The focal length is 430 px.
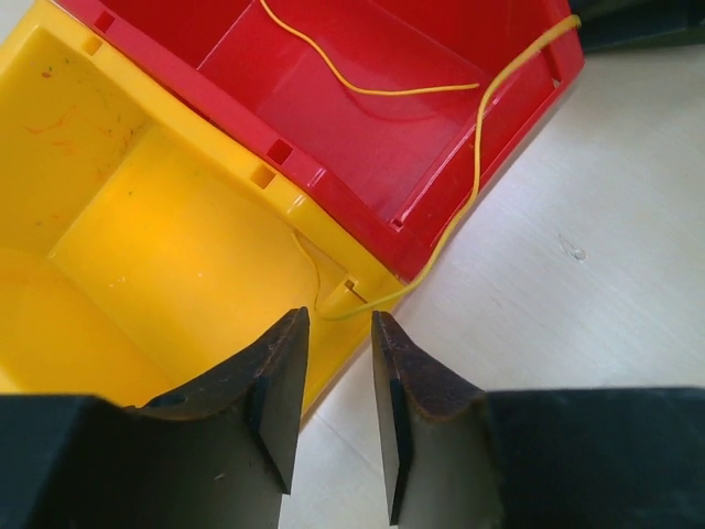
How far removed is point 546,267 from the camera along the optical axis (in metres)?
0.197

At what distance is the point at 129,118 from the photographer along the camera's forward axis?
0.701 ft

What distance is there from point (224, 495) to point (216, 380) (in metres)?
0.026

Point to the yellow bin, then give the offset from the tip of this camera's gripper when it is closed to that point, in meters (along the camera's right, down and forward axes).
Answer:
(143, 243), offset (-0.105, -0.031, 0.075)

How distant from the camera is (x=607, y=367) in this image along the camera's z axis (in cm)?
18.8

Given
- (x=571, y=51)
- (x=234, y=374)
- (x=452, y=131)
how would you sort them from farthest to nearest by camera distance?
(x=452, y=131), (x=571, y=51), (x=234, y=374)

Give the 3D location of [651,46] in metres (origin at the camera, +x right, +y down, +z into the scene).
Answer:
(0.139, -0.105, 0.201)

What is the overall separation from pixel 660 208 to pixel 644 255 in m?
0.022

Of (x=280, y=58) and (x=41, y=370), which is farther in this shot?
(x=280, y=58)

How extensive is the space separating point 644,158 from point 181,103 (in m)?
0.199

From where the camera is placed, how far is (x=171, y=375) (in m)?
0.214

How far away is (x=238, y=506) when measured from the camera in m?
0.070

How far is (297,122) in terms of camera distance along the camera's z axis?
0.726 feet

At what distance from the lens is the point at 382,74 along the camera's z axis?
0.217 m

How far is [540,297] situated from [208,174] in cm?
17.5

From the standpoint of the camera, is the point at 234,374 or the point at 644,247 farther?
the point at 644,247

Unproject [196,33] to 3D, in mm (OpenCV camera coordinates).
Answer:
(-82, -123, 221)

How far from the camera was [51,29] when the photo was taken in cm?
15.7
